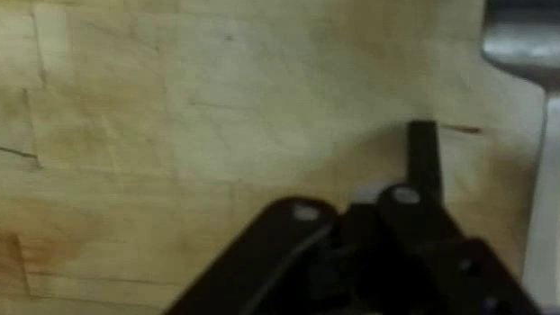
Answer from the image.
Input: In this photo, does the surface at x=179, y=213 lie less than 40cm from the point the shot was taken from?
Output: Yes
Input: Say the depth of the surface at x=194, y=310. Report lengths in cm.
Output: Approximately 10.0cm.
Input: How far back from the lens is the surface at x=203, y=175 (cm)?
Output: Roughly 18.5cm.
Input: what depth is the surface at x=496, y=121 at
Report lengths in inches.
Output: About 6.3in.
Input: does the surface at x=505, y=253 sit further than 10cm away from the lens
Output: Yes
